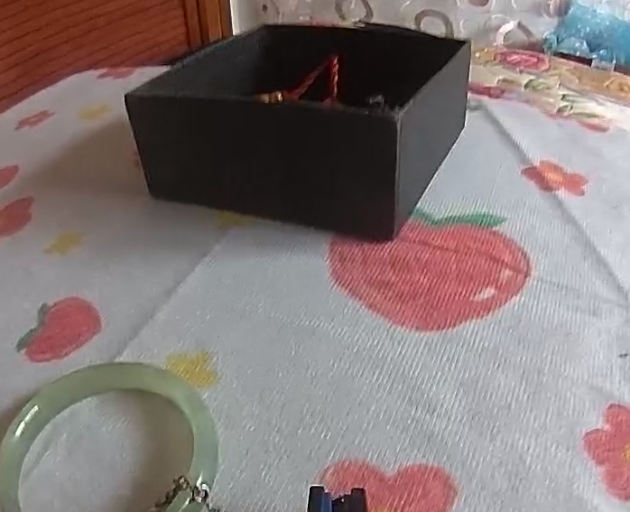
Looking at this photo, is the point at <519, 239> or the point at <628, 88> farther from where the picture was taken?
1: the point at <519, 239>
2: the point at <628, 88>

2: the point at <628, 88>

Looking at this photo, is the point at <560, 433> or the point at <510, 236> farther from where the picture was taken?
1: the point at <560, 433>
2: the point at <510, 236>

2: the point at <510, 236>

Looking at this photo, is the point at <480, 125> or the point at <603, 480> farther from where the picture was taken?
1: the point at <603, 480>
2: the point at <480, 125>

2: the point at <480, 125>

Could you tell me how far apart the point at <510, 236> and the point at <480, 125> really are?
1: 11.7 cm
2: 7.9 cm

1: 11.7 cm

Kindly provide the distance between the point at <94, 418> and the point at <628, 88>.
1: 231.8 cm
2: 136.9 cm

2: 136.9 cm

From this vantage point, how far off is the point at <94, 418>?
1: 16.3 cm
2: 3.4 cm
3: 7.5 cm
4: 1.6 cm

1: 16.3 cm

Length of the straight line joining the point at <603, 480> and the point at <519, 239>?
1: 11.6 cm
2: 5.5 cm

1: 11.6 cm

